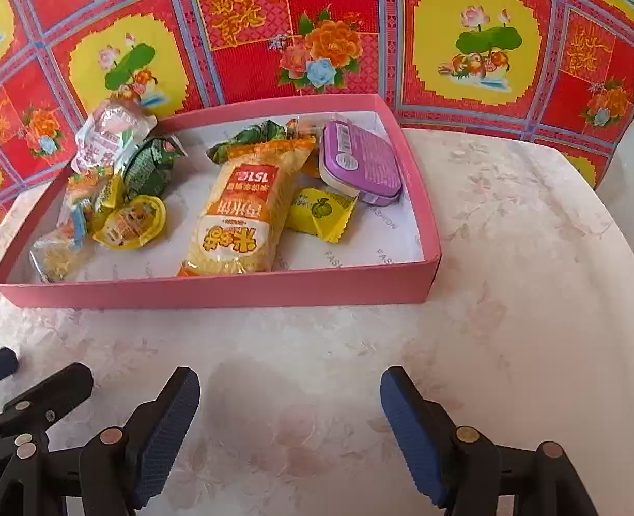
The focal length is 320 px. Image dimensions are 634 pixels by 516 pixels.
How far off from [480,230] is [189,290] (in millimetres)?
159

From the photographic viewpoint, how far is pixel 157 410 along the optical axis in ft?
0.248

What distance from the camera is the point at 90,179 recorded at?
0.190 m

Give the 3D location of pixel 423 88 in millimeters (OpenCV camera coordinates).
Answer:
(91, -142, 228)

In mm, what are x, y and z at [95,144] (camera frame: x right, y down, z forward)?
(-181, -101, 205)

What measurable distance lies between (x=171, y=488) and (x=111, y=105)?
275mm

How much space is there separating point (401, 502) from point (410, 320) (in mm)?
79

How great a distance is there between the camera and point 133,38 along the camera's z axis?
180 millimetres

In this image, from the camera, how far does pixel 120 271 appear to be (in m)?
0.168

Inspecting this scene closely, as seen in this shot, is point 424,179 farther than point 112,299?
Yes

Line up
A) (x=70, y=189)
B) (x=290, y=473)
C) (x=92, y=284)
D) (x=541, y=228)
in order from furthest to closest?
1. (x=70, y=189)
2. (x=541, y=228)
3. (x=92, y=284)
4. (x=290, y=473)

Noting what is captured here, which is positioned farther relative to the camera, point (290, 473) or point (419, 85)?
point (419, 85)

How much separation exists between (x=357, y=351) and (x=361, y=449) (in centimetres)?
4.2

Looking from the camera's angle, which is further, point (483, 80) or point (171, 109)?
point (171, 109)

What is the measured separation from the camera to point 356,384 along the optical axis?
12.2 cm

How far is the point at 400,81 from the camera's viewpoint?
226 mm

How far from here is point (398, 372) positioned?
4.17 inches

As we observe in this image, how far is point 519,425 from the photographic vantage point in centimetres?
10.1

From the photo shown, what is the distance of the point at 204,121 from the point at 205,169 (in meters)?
0.054

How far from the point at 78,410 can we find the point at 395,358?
15.9cm

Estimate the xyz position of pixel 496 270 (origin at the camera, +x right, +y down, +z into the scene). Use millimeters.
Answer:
(96, 5, 150)

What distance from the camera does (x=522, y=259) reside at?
6.02 inches

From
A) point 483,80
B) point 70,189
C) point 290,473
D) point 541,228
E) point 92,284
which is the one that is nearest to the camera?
point 290,473
